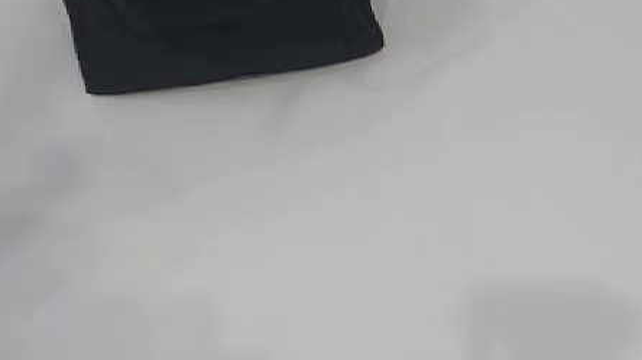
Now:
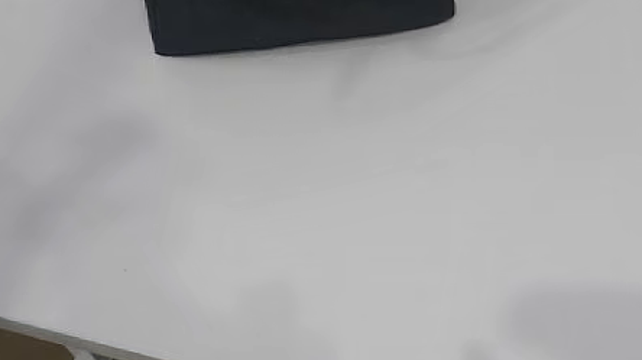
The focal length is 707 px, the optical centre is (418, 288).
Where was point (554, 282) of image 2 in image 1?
[489, 305]
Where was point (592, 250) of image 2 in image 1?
[523, 272]
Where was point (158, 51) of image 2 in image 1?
[89, 90]
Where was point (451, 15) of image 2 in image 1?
[380, 46]
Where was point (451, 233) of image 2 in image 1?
[389, 261]
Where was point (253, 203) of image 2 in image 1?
[193, 240]
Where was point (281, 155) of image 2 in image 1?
[218, 191]
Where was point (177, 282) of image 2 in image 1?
[119, 323]
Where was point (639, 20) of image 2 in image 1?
[558, 48]
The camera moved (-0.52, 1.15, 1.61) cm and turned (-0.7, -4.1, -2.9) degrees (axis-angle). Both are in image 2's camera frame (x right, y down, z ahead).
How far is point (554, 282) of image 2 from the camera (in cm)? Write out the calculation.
Match in image 1: (489, 305)
Lens distortion: small
Corrected for the turn = (489, 305) rotated by (0.7, 4.1, 2.9) degrees = (540, 301)
Shift in y = 301 − 282 = 19 px
Pixels from centre = 301 − 288 = 13 px
Depth = (focal length × move down − pixels from centre × move ahead) / shift = (707 × 1.15 − 13 × 1.61) / 19 = (813.05 − 20.93) / 19 = 792.12 / 19 = 41.7 cm
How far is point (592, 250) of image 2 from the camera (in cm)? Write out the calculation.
Match in image 1: (523, 272)
Lens distortion: small
Corrected for the turn = (523, 272) rotated by (0.7, 4.1, 2.9) degrees = (576, 270)
Shift in y = 270 − 250 = 20 px
Pixels from centre = 270 − 288 = -18 px
Depth = (focal length × move down − pixels from centre × move ahead) / shift = (707 × 1.15 − (-18) × 1.61) / 20 = (813.05 − (-28.98)) / 20 = 842.03 / 20 = 42.1 cm
